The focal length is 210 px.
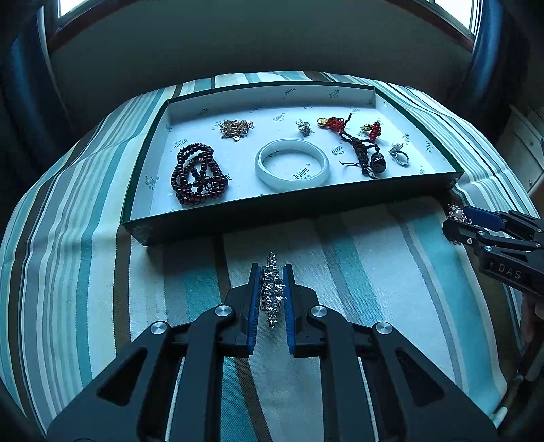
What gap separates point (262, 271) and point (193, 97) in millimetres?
252

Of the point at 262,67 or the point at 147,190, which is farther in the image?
the point at 262,67

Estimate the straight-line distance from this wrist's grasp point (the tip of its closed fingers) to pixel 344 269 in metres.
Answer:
0.052

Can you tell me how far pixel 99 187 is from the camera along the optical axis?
185 mm

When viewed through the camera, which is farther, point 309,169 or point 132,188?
point 309,169

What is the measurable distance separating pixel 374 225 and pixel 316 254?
58 mm

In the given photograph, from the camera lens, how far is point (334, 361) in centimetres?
5.2

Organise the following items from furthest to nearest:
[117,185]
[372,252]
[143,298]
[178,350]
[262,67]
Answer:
[262,67], [117,185], [372,252], [143,298], [178,350]

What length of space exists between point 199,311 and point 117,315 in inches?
2.78

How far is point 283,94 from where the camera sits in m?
0.264

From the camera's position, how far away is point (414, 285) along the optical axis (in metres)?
0.128

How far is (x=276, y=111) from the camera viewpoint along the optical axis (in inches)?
10.17

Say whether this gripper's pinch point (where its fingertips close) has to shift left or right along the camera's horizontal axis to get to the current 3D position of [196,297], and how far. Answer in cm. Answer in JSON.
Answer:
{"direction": "left", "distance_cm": 5.0}

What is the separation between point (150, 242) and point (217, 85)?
37.3 cm

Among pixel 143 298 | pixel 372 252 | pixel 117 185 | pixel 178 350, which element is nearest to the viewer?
pixel 178 350

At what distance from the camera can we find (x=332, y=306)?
124 millimetres

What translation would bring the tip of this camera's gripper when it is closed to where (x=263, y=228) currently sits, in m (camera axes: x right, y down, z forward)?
(-0.006, -0.028, 0.025)

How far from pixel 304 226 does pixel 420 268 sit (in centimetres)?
10.4

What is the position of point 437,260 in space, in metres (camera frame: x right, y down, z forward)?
(0.145, 0.035, 0.138)

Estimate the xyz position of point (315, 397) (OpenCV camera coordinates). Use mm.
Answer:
(26, 107, 90)

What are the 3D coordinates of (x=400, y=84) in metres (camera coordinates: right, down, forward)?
(0.552, -0.587, 0.632)

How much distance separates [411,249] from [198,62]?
71.1cm

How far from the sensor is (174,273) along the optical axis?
0.442 feet

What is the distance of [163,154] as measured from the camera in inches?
8.20

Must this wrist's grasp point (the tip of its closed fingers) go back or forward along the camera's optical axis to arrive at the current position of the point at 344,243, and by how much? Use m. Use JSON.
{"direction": "forward", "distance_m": 0.019}

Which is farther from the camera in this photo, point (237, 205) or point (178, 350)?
point (237, 205)

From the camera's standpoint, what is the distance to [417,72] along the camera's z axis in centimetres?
59.8
